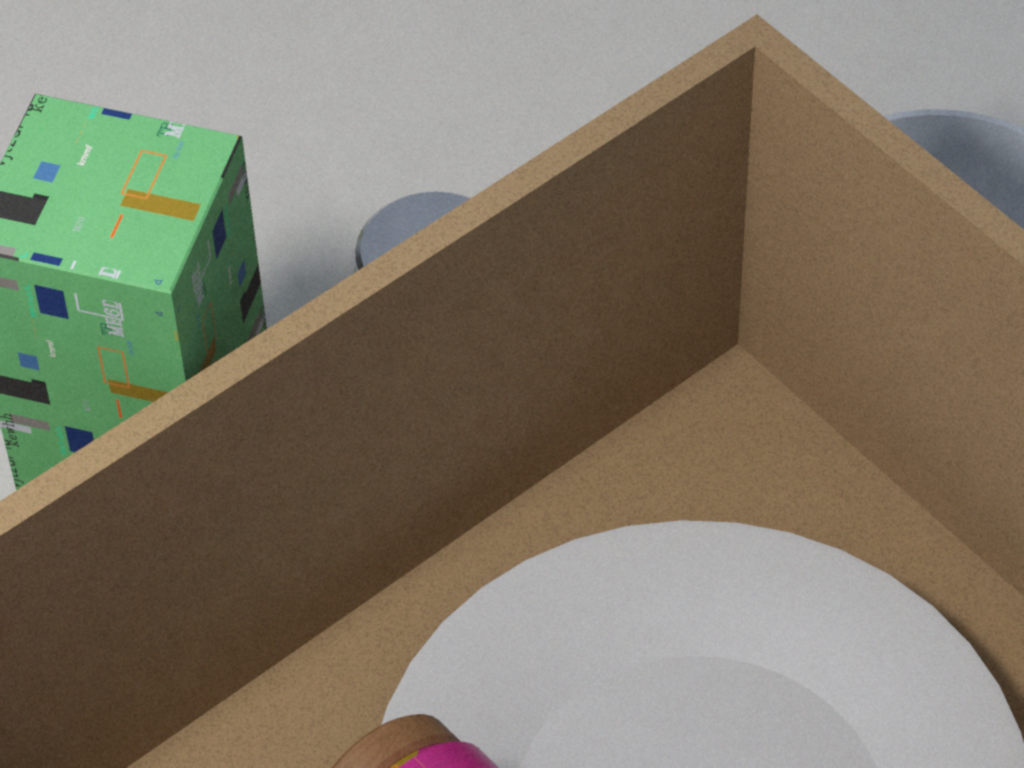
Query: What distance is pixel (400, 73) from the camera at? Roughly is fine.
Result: 135 centimeters
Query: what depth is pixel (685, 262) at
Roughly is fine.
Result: 118 centimeters
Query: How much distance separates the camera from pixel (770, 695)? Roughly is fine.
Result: 115 centimeters
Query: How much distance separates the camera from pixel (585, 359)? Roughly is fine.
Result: 118 centimeters
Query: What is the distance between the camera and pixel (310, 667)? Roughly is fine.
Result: 117 centimeters
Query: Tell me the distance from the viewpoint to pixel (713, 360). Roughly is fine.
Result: 125 centimeters
